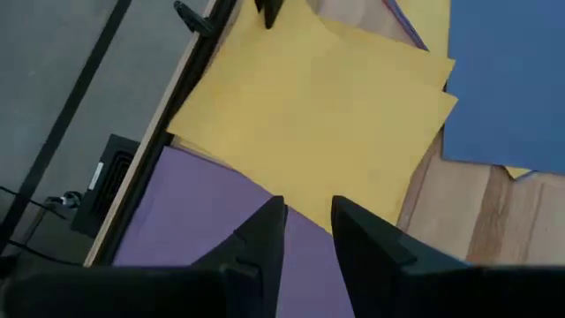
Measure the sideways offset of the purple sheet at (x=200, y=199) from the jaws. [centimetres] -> 12 centimetres to the left.
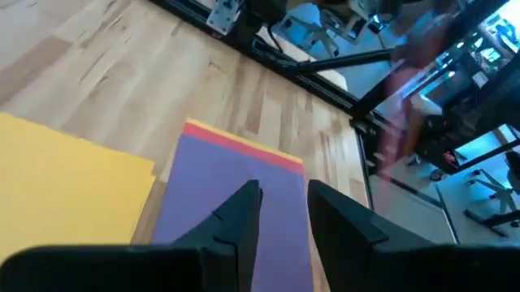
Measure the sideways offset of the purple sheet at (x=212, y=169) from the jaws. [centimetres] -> 9 centimetres to the left.
